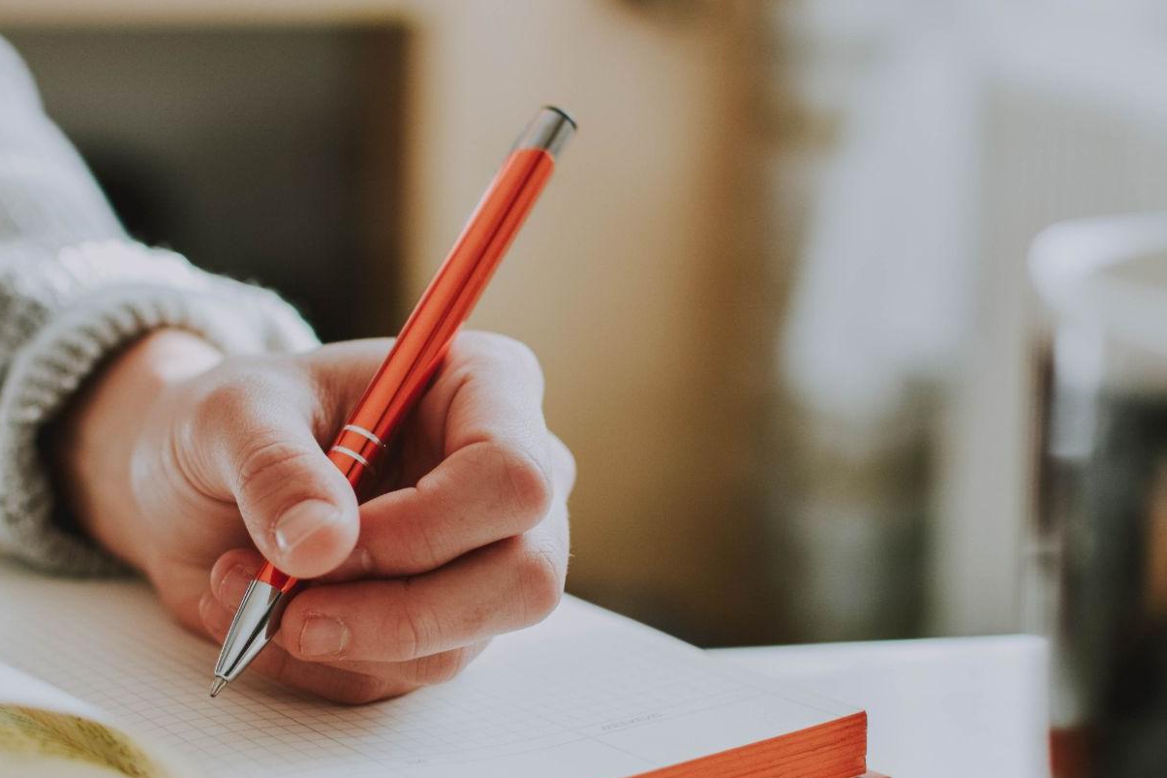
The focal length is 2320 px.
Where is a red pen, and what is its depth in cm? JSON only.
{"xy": [413, 357], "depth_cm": 44.2}
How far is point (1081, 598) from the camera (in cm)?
30.7
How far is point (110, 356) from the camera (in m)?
0.53
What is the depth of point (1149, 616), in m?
0.30
